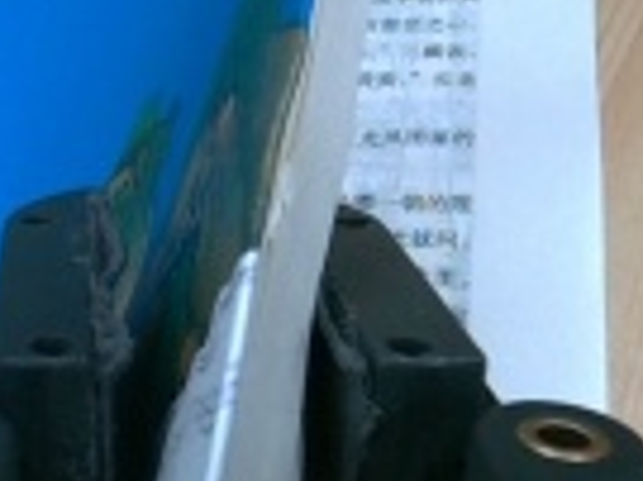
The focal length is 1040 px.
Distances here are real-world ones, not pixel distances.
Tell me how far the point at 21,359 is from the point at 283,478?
2.5cm

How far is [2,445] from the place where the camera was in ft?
0.24

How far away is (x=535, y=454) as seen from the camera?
3.05 inches

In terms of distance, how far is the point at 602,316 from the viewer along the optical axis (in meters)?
0.18

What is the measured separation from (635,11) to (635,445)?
15.6cm

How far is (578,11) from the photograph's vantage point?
0.722ft

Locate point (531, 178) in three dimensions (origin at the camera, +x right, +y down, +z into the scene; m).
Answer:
(0.036, -0.011, 0.199)

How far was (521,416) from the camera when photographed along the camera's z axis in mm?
82

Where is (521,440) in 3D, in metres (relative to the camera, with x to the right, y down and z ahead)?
(0.014, 0.015, 0.079)

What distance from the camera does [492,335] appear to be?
0.18 m

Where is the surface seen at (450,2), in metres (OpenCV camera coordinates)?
(0.025, -0.048, 0.224)

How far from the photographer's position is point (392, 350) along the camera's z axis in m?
0.09

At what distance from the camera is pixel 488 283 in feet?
0.61

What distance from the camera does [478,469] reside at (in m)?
0.08
